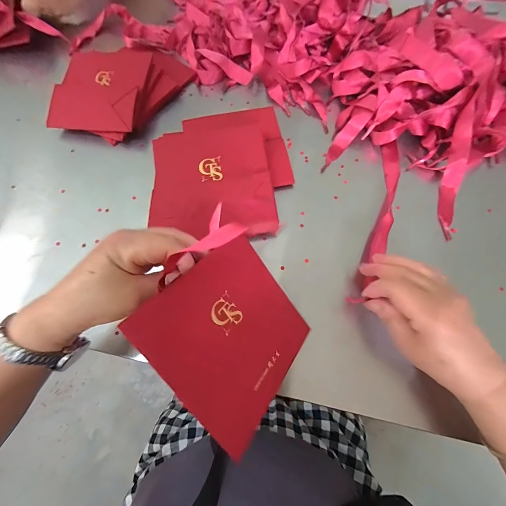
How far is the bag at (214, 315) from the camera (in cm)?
23.0
